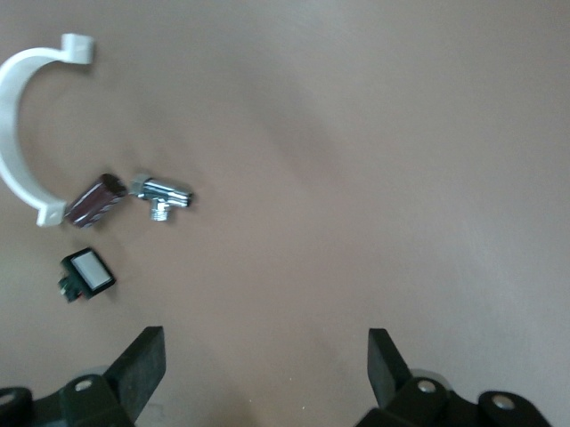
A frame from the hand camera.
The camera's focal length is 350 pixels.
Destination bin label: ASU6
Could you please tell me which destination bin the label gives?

ASU6

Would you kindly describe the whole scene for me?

A few small items are grouped on the left side of a plain, smooth surface, including a white curved piece, a dark brown cylinder, a shiny metal fitting and a small black part with a pale face. Two black gripper fingers reach in from the bottom edge. The rest of the surface is mostly empty.

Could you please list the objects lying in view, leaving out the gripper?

White curved piece, dark brown cylinder, chrome fitting, small black part with a pale face

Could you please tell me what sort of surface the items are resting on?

They are resting on a plain, smooth, greyish-beige surface.

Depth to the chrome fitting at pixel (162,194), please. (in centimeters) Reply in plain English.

The chrome fitting at pixel (162,194) is at a depth of 32.8 centimetres.

